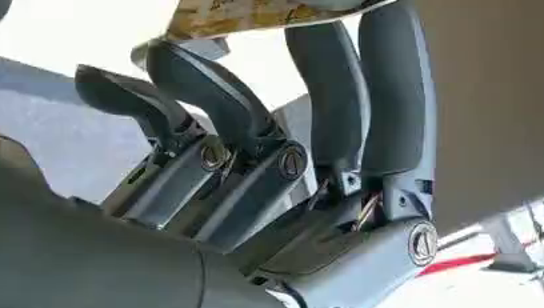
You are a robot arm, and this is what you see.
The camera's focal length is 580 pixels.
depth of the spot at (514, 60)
0.28 metres
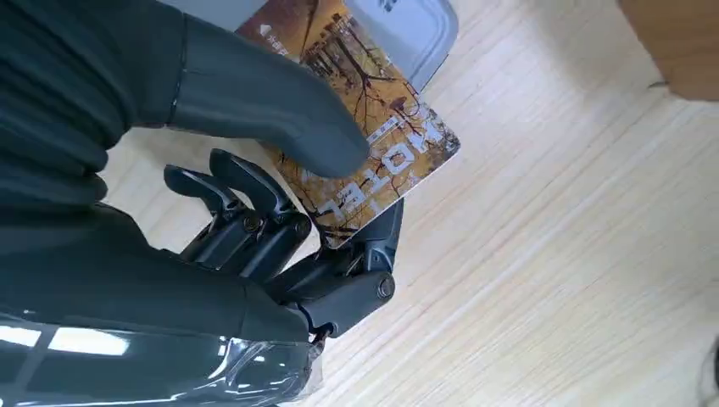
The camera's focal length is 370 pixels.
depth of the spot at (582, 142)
0.21 metres
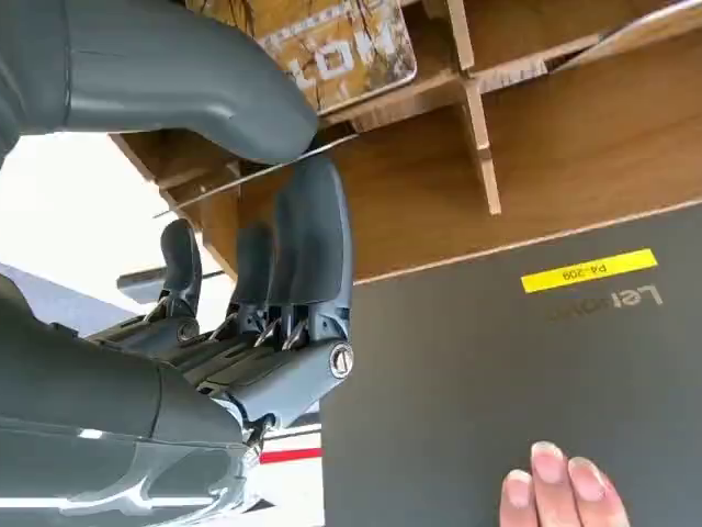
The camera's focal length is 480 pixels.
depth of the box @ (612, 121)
0.17 metres
